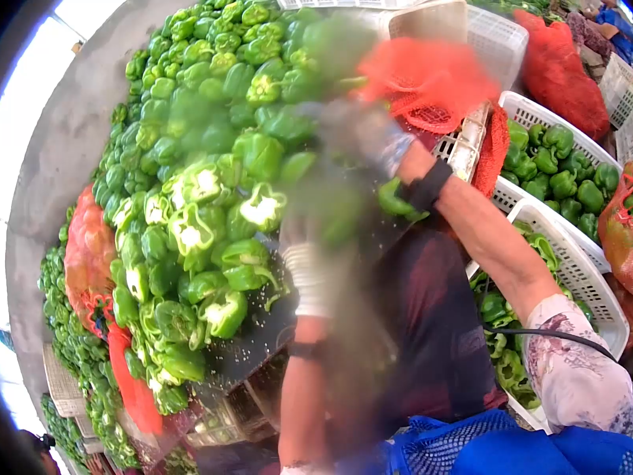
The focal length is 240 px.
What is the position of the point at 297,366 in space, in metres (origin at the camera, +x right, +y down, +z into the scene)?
(-0.030, 0.175, 0.299)

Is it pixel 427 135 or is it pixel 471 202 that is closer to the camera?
pixel 471 202

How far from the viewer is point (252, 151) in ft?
1.408

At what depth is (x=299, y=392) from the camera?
27.3 centimetres

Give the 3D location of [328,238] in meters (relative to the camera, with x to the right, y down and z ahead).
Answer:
(0.019, 0.002, 0.386)

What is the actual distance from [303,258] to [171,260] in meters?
0.311

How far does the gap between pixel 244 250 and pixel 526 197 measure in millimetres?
583

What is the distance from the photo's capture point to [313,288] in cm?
36.0

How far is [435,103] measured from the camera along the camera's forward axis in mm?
427

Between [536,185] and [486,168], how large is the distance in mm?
214

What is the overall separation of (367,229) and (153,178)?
708 mm

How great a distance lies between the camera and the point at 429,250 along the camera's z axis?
0.316 metres

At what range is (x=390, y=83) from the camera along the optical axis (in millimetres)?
397

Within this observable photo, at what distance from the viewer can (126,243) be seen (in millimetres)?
485

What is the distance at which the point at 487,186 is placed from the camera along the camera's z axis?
0.405 metres

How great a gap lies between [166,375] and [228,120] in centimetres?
68.4

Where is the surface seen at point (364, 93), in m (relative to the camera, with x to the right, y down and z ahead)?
(0.085, -0.281, 0.408)

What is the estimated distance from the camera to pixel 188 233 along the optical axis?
0.407 meters

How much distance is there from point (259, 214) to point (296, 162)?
0.127 m
